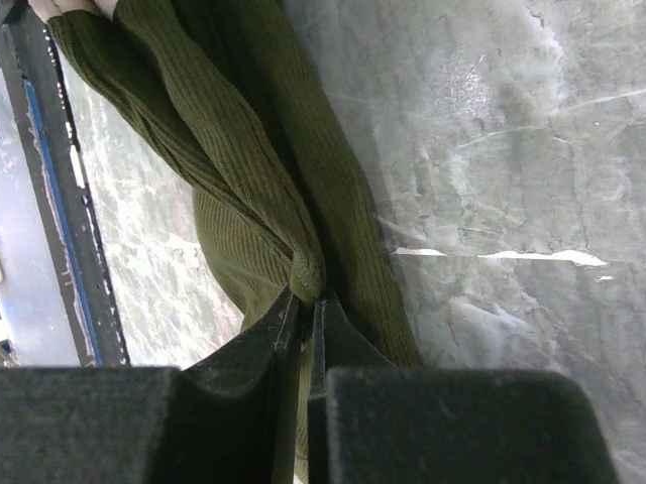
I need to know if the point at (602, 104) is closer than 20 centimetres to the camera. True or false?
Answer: true
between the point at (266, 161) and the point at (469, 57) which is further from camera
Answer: the point at (266, 161)
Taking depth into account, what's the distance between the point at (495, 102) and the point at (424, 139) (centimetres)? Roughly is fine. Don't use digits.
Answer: two centimetres
